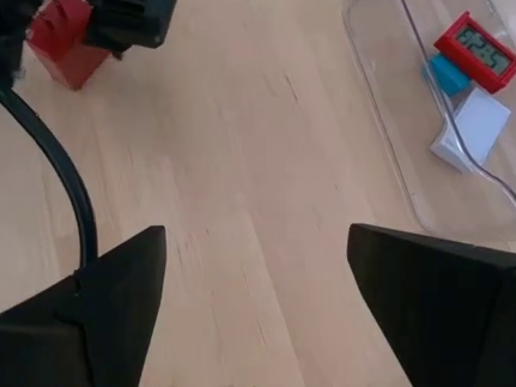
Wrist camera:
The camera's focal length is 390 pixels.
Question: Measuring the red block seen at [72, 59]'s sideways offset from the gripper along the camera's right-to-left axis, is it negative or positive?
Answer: positive

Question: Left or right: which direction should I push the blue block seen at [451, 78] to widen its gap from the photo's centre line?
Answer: right

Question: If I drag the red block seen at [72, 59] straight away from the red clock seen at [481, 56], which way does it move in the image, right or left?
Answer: left

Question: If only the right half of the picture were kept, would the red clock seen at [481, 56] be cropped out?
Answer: no

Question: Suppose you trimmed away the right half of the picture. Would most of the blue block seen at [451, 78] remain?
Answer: no

